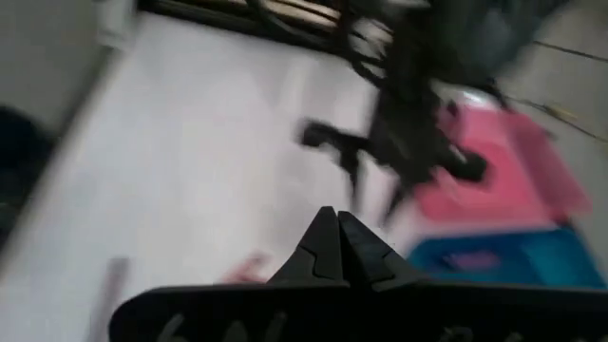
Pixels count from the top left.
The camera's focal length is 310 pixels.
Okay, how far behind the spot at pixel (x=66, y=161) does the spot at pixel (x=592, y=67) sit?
265.7 centimetres
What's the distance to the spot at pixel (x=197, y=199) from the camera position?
36.5 centimetres
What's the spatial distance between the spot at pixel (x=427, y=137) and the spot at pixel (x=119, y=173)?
33.8 centimetres
